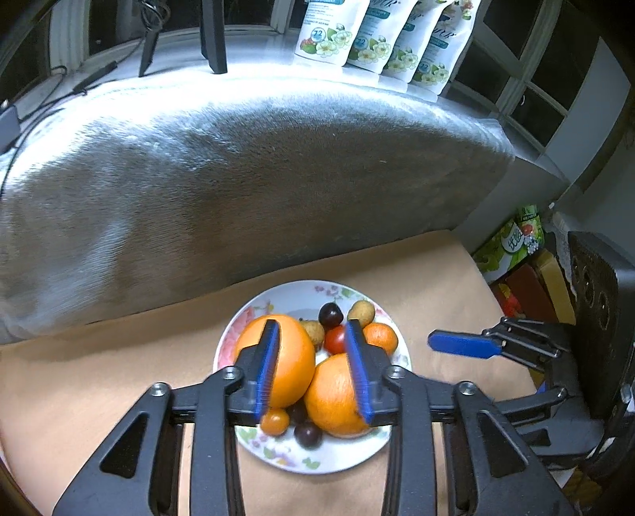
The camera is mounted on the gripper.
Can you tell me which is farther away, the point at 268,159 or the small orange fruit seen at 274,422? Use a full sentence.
Comparing the point at 268,159 with the small orange fruit seen at 274,422, the object at greater depth is the small orange fruit seen at 274,422.
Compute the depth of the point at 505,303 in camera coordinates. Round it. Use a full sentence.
As far as I can tell, the point at 505,303 is 56 cm from the camera.
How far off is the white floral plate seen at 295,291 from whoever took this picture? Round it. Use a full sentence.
The white floral plate seen at 295,291 sits 23 cm from the camera.
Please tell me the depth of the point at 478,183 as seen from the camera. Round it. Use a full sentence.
Measured from the camera, the point at 478,183 is 26 cm away.
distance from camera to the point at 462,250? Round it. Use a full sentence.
From the lens, the point at 462,250 is about 35 cm away.
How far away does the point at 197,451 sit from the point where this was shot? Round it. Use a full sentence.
In camera coordinates, the point at 197,451 has a depth of 4 cm.
